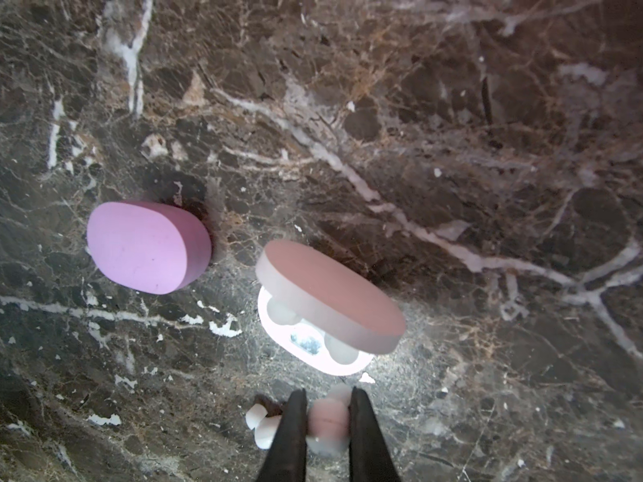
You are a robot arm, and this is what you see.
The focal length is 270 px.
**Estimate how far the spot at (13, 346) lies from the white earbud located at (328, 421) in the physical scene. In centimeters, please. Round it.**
28 centimetres.

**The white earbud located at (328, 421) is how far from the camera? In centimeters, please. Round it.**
8 centimetres.

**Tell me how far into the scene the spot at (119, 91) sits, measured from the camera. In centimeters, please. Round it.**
15 centimetres.

